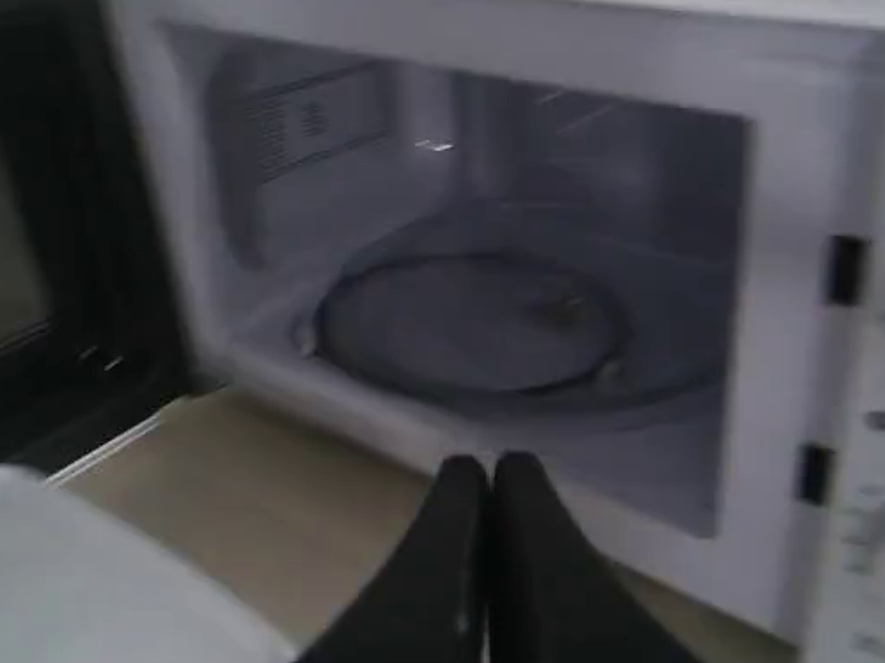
Would the gripper have to move left or right to meet the container at (57, 642)? -> Left!
Tell me the along-axis distance from the gripper's tips to the container at (57, 642). (in mm) -> 132 mm.
